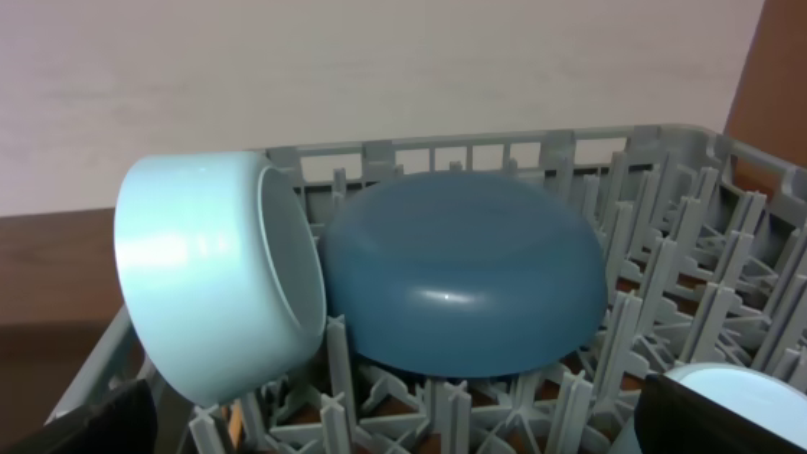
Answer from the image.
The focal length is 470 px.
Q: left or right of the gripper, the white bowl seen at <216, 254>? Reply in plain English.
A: To line up with the white bowl seen at <216, 254>, the gripper must shift left.
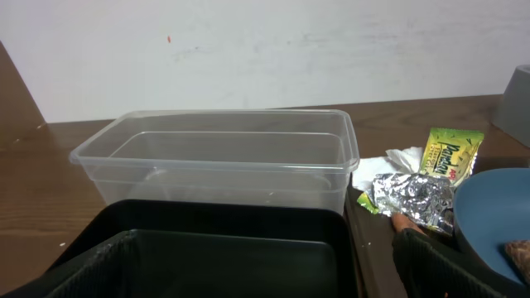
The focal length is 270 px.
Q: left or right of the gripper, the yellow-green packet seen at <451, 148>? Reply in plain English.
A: To line up with the yellow-green packet seen at <451, 148>, the gripper must shift right.
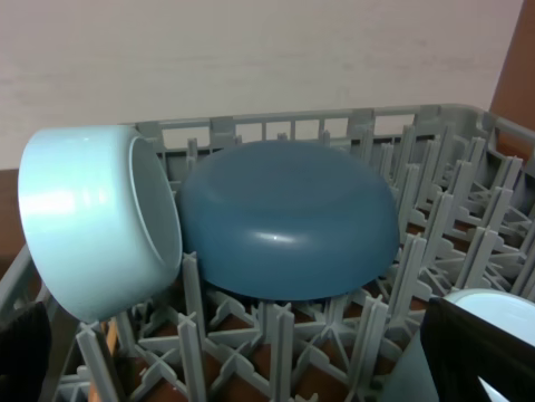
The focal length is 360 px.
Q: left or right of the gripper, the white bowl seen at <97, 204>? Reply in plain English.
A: To line up with the white bowl seen at <97, 204>, the gripper must shift left.
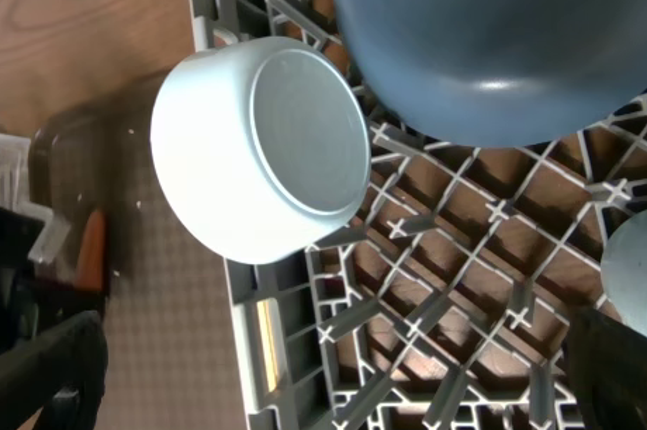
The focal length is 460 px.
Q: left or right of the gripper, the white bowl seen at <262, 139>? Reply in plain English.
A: To line up with the white bowl seen at <262, 139>, the gripper must shift left.
